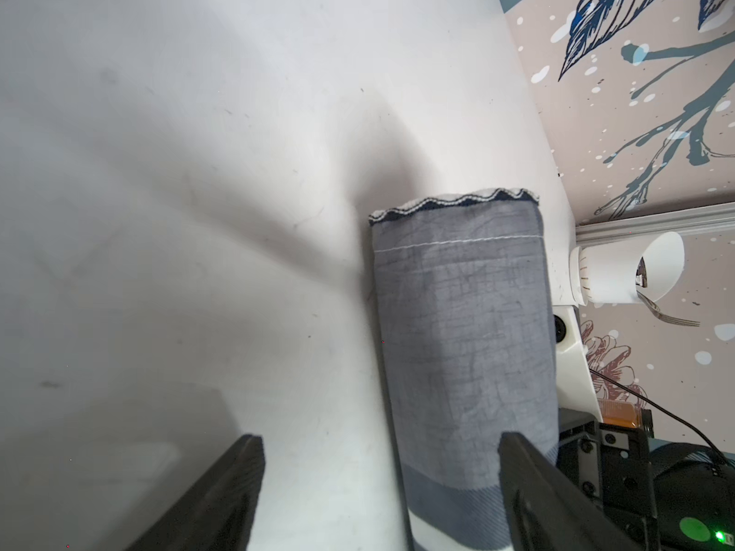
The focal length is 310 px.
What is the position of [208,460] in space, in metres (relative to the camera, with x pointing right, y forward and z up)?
(-0.048, 0.096, -0.052)

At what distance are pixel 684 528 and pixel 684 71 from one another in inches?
22.02

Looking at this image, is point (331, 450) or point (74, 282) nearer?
point (74, 282)

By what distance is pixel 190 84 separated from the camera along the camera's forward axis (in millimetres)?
99

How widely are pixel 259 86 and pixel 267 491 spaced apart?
13.5cm

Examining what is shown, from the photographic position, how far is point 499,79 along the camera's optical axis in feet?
1.153

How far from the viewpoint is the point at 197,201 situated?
0.323ft

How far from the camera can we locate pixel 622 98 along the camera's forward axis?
474 mm

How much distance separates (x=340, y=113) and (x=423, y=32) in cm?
12.8

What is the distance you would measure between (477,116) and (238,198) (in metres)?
0.262

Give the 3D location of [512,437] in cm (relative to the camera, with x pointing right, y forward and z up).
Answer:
(4.2, 8.8, -4.4)

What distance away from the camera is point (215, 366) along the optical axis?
0.100 meters

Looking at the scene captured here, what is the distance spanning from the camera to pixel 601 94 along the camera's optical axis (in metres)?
0.473

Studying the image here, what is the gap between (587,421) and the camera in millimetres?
203

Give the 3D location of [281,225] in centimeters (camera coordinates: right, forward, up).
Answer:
(-3.2, 11.9, 1.8)

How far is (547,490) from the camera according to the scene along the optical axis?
0.069 meters

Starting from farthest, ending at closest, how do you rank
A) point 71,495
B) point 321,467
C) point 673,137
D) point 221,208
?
point 673,137 > point 321,467 > point 221,208 > point 71,495

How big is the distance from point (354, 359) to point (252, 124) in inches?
3.87

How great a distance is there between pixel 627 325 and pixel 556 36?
1.857 feet

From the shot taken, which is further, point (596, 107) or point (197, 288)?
point (596, 107)

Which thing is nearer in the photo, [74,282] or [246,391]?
[74,282]

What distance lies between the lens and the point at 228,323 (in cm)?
10.3

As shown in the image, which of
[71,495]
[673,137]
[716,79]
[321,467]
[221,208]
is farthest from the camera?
[673,137]
